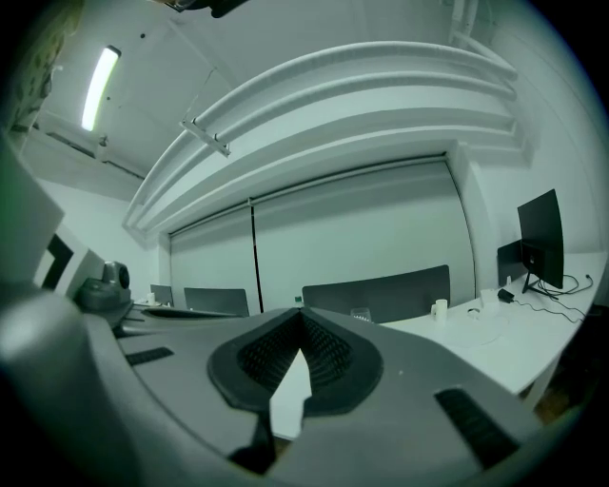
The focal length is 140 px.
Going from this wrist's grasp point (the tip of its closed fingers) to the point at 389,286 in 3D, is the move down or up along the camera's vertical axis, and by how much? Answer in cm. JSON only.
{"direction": "down", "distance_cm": 18.3}

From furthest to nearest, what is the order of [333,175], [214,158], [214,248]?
[214,248] → [214,158] → [333,175]

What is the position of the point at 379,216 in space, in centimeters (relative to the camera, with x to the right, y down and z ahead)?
(52.8, -16.6, 93.6)

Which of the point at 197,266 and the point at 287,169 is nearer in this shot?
the point at 287,169

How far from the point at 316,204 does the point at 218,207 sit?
1.02 meters

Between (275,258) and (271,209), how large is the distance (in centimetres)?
42.5

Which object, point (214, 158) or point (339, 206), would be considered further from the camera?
point (214, 158)

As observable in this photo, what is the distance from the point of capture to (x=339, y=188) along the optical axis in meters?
1.05

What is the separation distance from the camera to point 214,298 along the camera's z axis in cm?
96.5

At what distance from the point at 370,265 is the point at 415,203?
55.9cm

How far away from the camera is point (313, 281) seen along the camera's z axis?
104.0 cm

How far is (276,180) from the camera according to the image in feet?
3.52

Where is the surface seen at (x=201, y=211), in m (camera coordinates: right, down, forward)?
(-1.117, -0.309, 1.352)

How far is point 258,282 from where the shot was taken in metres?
1.21

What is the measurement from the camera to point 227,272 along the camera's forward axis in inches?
52.14

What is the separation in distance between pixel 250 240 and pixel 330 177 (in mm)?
877

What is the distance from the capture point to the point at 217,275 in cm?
136.9

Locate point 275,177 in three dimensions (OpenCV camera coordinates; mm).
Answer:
(-219, -480, 1036)

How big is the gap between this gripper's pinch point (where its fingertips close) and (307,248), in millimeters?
975

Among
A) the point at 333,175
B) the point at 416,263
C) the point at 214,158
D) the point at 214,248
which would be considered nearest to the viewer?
the point at 416,263

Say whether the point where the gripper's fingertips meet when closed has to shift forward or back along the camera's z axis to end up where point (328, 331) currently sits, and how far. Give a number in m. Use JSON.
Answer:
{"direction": "back", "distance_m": 0.037}

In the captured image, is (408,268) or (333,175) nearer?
(408,268)

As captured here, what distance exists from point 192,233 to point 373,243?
6.724ft

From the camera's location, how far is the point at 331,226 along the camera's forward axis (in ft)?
3.41

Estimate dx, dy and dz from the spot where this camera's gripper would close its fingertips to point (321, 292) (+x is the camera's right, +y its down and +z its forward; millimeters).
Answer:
(99, 230, 636)

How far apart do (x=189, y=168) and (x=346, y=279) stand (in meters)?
1.55

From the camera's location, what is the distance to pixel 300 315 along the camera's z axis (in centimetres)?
9.8
